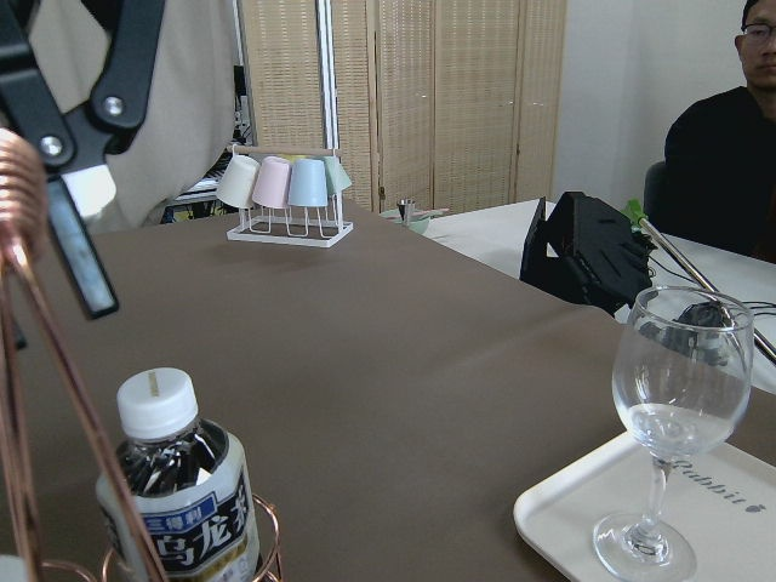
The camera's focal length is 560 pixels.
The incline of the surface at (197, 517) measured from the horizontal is 86°.
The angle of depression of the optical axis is 23°.
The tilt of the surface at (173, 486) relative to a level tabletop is 34°.
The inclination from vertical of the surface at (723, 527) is 90°.
